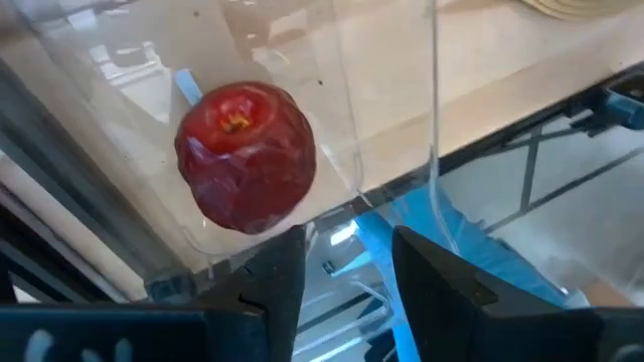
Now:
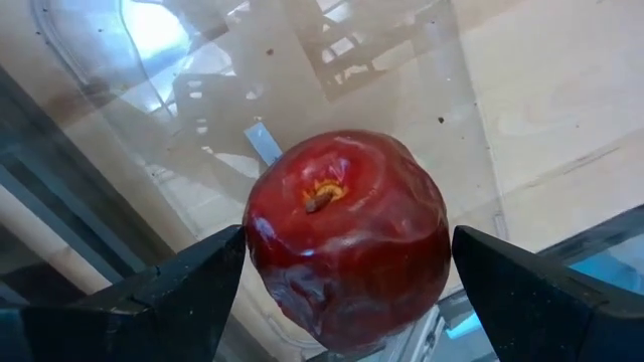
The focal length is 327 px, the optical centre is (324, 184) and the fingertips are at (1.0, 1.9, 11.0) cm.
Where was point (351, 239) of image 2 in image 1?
[254, 149]
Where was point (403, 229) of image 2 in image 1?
[285, 144]
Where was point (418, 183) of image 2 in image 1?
[296, 119]
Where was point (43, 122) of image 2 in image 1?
out of view
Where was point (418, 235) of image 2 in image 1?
[294, 148]
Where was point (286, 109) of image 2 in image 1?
[207, 61]
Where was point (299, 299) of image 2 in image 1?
[219, 186]
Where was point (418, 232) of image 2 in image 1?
[294, 147]
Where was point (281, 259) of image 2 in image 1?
[207, 161]
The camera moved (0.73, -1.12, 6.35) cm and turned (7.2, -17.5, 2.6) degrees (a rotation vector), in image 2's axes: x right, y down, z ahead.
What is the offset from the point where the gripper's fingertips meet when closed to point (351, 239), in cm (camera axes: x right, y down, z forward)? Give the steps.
Same point in image 1: (254, 149)
Lens distortion: small
Without the rotation = (254, 149) rotated by (-7.2, 17.5, -2.6) degrees = (355, 192)
Parallax in y = 192 - 239 = -47 px
Pixels from centre = 192 - 184 = 8 px
Depth = (focal length × move down - pixels from centre × move ahead) / parallax = (327 × (-1.12) - 8 × 6.35) / (-47) = (-366.24 - 50.8) / (-47) = -417.04 / (-47) = 8.9 cm
Right of the camera = (x - centre x) × depth / focal length = (351 - 324) × 8.9 / 327 = 0.7 cm
Down from the camera = (y - centre y) × depth / focal length = (239 - 184) × 8.9 / 327 = 1.5 cm
From the fingertips = (right, down, depth) - fingertips = (0.7, 1.5, 8.9) - (1.0, 1.9, 11.0) = (-0.3, -0.4, -2.1) cm
Between the fingers? maybe
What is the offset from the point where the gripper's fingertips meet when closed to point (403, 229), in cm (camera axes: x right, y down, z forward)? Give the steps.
Same point in image 1: (285, 144)
Lens distortion: small
Without the rotation = (285, 144) rotated by (-7.2, 17.5, -2.6) degrees = (385, 185)
Parallax in y = 185 - 229 = -44 px
Pixels from centre = 185 - 184 = 1 px
Depth = (focal length × move down - pixels from centre × move ahead) / parallax = (327 × (-1.12) - 1 × 6.35) / (-44) = (-366.24 - 6.35) / (-44) = -372.59 / (-44) = 8.5 cm
Right of the camera = (x - centre x) × depth / focal length = (403 - 324) × 8.5 / 327 = 2.1 cm
Down from the camera = (y - centre y) × depth / focal length = (229 - 184) × 8.5 / 327 = 1.2 cm
From the fingertips = (right, down, depth) - fingertips = (2.1, 1.2, 8.5) - (1.0, 1.9, 11.0) = (1.1, -0.7, -2.5) cm
Between the fingers? maybe
